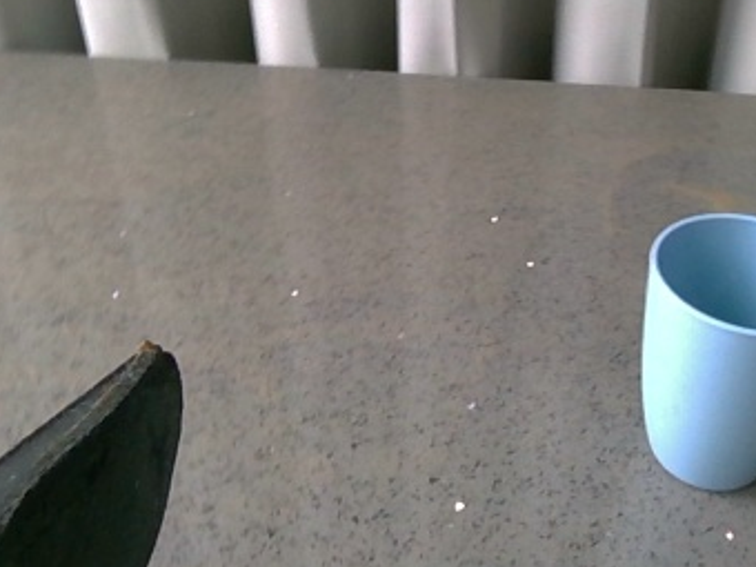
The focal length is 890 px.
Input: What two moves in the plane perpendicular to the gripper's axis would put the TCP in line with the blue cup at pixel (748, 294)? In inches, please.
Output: 4.9 right, 6.5 down
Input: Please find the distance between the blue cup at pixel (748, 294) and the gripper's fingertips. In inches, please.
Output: 12.4
